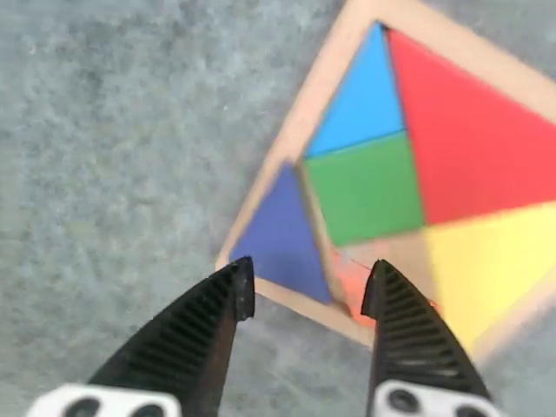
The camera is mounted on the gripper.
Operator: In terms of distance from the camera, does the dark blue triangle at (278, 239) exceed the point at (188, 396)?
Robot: Yes
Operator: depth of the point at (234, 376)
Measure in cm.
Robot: 21.7 cm
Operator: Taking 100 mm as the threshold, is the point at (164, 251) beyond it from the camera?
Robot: Yes
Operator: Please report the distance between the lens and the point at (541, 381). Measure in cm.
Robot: 20.7 cm
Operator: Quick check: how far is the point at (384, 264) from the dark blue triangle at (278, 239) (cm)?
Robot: 5.4 cm
